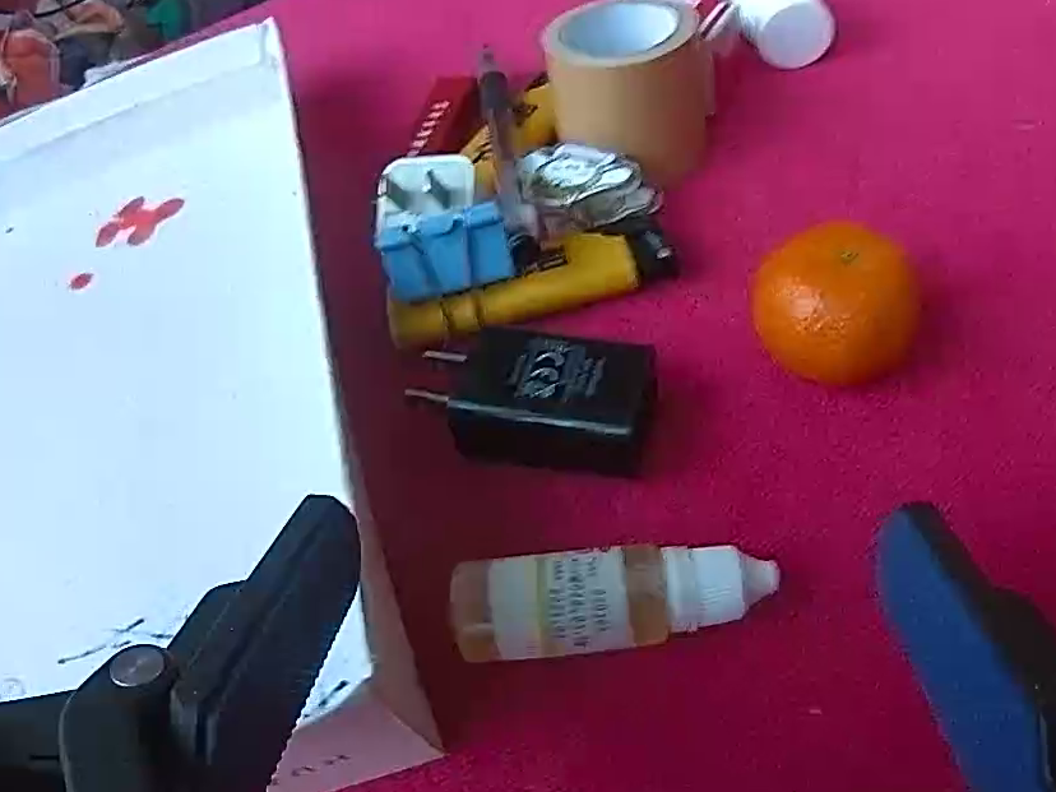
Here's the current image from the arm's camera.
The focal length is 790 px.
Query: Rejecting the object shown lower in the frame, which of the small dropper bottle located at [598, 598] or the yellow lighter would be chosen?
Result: The yellow lighter.
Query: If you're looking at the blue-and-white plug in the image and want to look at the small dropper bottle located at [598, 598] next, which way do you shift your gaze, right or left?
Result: Right.
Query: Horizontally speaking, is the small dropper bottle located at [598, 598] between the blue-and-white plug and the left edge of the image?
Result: No.
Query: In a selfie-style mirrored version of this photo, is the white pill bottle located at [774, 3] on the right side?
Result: No.
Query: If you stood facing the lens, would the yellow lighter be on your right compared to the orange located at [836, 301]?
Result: Yes.
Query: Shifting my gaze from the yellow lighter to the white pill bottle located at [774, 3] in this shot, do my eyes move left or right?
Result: Right.
